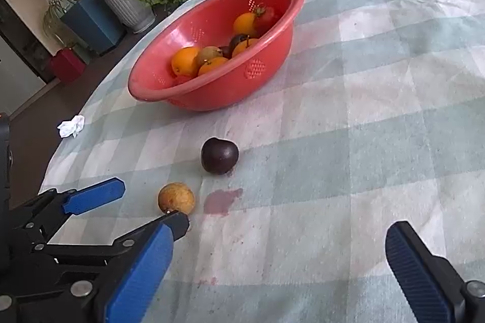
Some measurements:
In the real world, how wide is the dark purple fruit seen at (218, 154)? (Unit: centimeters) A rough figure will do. 3 cm
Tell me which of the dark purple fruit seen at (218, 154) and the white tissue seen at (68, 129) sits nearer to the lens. The dark purple fruit
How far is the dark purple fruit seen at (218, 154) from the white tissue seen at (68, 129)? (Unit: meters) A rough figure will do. 0.33 m
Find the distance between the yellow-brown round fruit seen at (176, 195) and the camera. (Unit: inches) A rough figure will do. 9 in
